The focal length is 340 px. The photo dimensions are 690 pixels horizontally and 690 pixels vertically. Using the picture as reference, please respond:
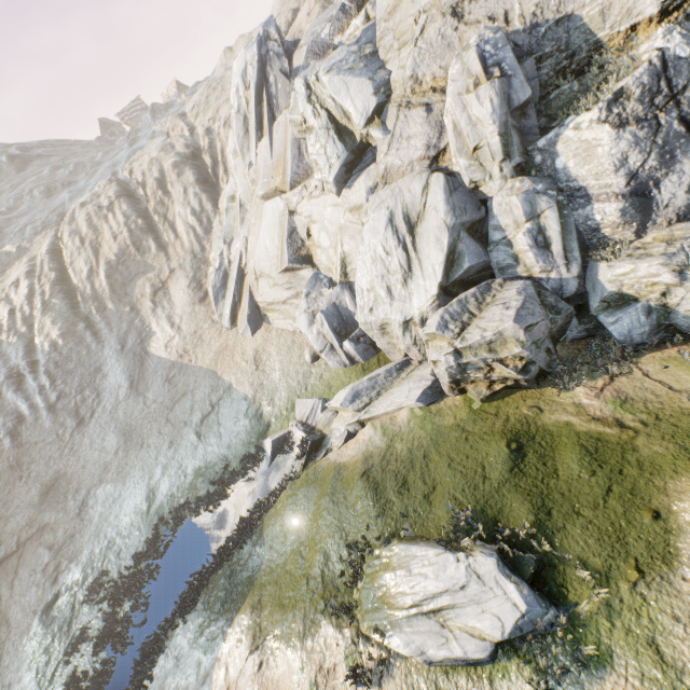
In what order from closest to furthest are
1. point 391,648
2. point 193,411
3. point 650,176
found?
1. point 391,648
2. point 650,176
3. point 193,411

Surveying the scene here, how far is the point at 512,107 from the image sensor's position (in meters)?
9.97

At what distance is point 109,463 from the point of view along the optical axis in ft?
68.5

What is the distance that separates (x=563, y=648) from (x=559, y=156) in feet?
38.0

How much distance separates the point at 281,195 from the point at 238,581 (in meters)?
17.5

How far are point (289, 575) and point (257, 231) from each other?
17499 mm

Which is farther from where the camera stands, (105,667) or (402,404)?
(105,667)

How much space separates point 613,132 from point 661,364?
6076 millimetres

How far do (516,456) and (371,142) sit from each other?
13025 millimetres

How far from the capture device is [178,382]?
22281 millimetres

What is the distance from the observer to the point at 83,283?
98.8ft

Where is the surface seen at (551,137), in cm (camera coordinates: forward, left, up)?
(998, -597, 600)

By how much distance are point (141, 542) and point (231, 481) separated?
5493 millimetres

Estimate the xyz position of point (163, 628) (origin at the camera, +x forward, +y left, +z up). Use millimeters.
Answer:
(12727, 6701, -10440)

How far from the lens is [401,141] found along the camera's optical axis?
43.1 feet

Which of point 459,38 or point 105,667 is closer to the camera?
point 459,38

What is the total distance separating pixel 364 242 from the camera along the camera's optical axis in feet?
45.9

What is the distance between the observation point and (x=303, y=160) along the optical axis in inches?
697

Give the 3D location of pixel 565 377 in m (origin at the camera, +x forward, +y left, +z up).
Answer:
(9.23, -5.90, -0.88)

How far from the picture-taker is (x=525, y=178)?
10133mm

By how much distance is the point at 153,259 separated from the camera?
29188 mm

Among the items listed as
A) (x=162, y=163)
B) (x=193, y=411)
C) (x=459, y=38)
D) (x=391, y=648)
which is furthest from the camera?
(x=162, y=163)

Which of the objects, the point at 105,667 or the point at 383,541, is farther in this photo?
the point at 105,667
